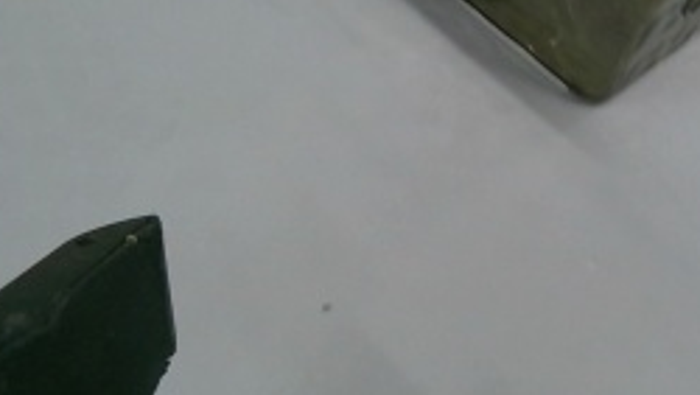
Not the pixel distance, the real one: how far is the surface at [656, 365] from the surface at [175, 152]? 6.8 in
What's the camera depth reading for the surface at [483, 354]? 7.1 in
How far does the camera sit from the surface at [653, 116]? 9.1 in
If you stretched a string from the surface at [653, 116] straight to the surface at [483, 354], how long would it be? 4.9 in
Tell me the distance from the viewpoint to the surface at [656, 365]. 7.1 in
Estimate the distance between the camera and the surface at [175, 152]. 8.5 in
how far away is the surface at [597, 158] from the camera in this shot 8.7 in
